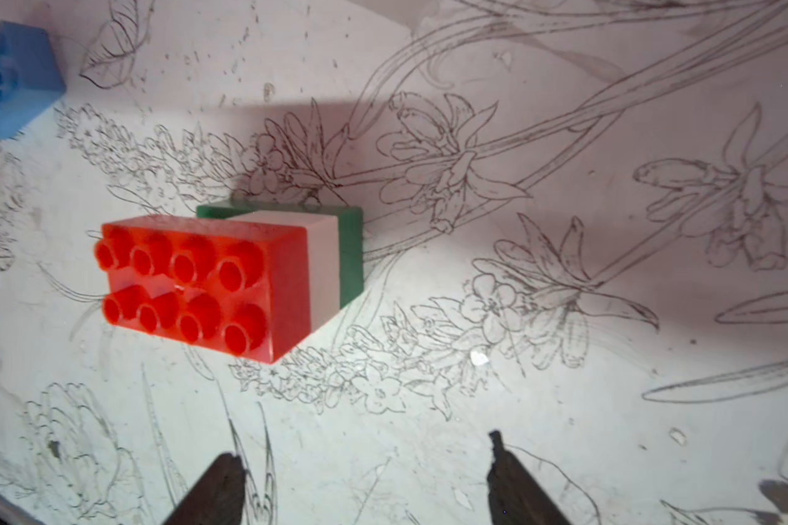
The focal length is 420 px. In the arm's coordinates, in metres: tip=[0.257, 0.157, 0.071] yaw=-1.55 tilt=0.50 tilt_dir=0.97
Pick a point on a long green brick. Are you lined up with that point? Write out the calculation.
Long green brick: at (349, 216)
Going straight down, the gripper lands at: (438, 354)
Gap right in the image: about -0.031 m
Gap up in the image: about 0.047 m
Image right, in the arm's axes = (cos(yaw), sin(yaw)) = (cos(-1.55), sin(-1.55)) = (0.021, -1.000)
Image up, in the arm's axes = (-sin(yaw), cos(yaw)) = (1.000, 0.021)
Move = gap right * image right + gap up * image up = -0.031 * (0.021, -1.000) + 0.047 * (1.000, 0.021) = (0.046, 0.032) m
Goal = tip + move = (0.257, 0.157) + (0.046, 0.032) = (0.303, 0.189) m
Length of the move = sqrt(0.046^2 + 0.032^2) = 0.056 m
Lined up (within 0.02 m)? 0.056 >= 0.02, so no
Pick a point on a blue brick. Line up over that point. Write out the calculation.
Blue brick: at (4, 85)
Going straight down, the gripper lands at: (438, 354)
Gap right in the image: about -0.201 m
Gap up in the image: about 0.095 m
Image right, in the arm's axes = (cos(yaw), sin(yaw)) = (cos(-1.55), sin(-1.55)) = (0.021, -1.000)
Image up, in the arm's axes = (-sin(yaw), cos(yaw)) = (1.000, 0.021)
Move = gap right * image right + gap up * image up = -0.201 * (0.021, -1.000) + 0.095 * (1.000, 0.021) = (0.091, 0.203) m
Goal = tip + move = (0.257, 0.157) + (0.091, 0.203) = (0.348, 0.360) m
Length of the move = sqrt(0.091^2 + 0.203^2) = 0.222 m
Lined up already (within 0.02 m)? 0.222 >= 0.02, so no
